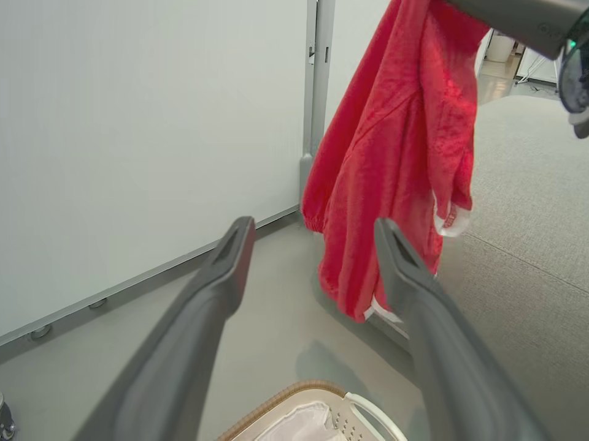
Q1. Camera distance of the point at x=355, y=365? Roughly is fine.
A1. about 58 centimetres

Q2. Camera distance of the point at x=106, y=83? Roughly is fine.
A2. about 47 centimetres

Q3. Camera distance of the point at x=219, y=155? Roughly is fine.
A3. about 66 centimetres

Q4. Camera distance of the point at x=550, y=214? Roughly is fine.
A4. about 39 centimetres

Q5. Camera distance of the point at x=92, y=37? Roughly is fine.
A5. about 42 centimetres

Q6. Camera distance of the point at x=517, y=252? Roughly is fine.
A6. about 37 centimetres

